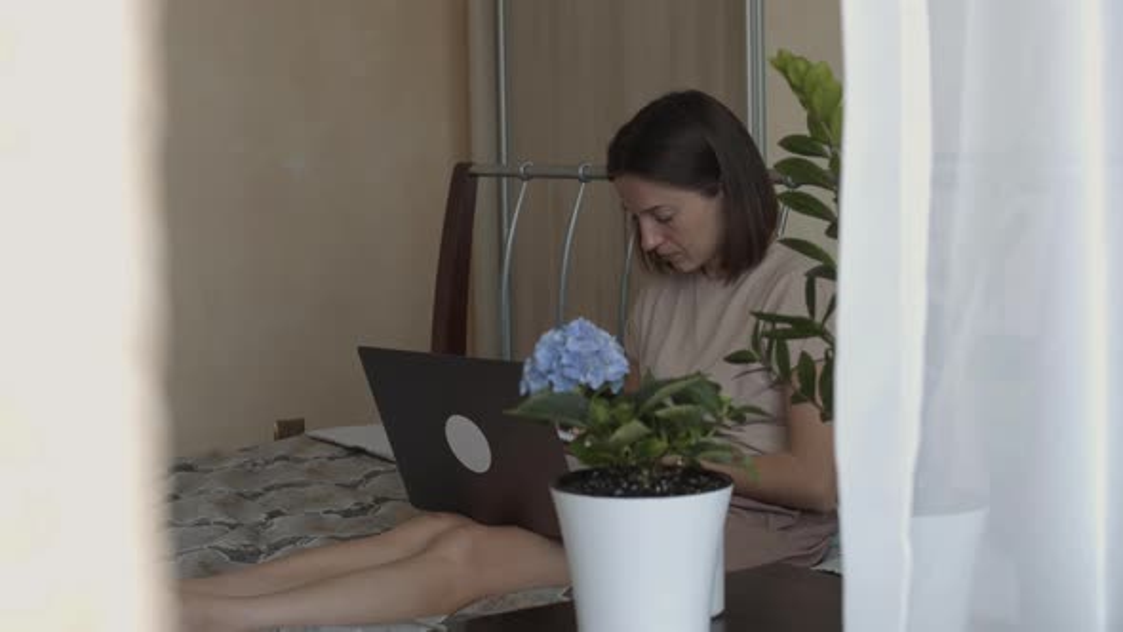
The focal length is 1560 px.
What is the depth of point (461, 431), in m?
1.821
